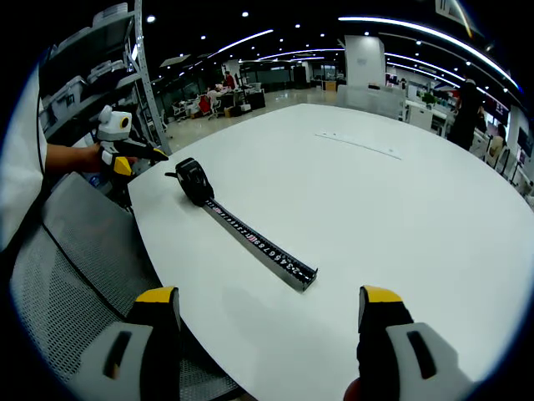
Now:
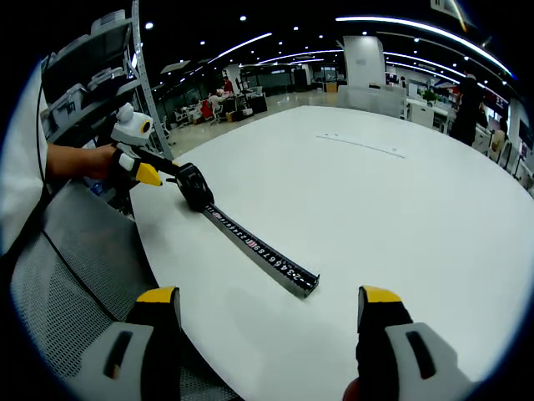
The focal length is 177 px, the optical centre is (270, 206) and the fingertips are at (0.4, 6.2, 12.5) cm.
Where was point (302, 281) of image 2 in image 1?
[301, 274]
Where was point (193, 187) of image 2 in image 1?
[194, 182]
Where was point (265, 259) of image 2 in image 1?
[265, 253]
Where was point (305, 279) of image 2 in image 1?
[304, 273]
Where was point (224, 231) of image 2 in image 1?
[224, 226]
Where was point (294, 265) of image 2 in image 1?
[293, 259]
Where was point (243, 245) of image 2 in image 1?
[243, 239]
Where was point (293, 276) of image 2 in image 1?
[292, 270]
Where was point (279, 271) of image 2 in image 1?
[278, 264]
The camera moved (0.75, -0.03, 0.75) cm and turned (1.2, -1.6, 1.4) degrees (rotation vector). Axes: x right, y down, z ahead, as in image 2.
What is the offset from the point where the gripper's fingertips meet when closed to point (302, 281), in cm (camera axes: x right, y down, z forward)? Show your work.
In image 1: (301, 274)
Lens distortion: small
Without the rotation = (301, 274) rotated by (-1.2, 1.6, -1.4) degrees = (308, 278)
Shift in x = 308 - 302 = 6 px, too small to triangulate
Depth ≈ 17.9 cm
Right of the camera ≈ 3.5 cm
Down from the camera ≈ 8.1 cm
From the fingertips = (right, down, depth) - fingertips = (3.5, 8.1, 17.9) - (0.4, 6.2, 12.5) = (3.1, 1.9, 5.4) cm
Between the fingers? no
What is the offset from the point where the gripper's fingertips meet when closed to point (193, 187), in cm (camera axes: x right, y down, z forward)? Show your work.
In image 1: (194, 182)
Lens distortion: small
Without the rotation = (194, 182) rotated by (-1.2, 1.6, -1.4) degrees = (199, 188)
Shift in x = 199 - 193 = 6 px, too small to triangulate
Depth ≈ 30.3 cm
Right of the camera ≈ -14.1 cm
Down from the camera ≈ -3.5 cm
From the fingertips = (right, down, depth) - fingertips = (-14.1, -3.5, 30.3) - (0.4, 6.2, 12.5) = (-14.5, -9.7, 17.8) cm
Between the fingers? no
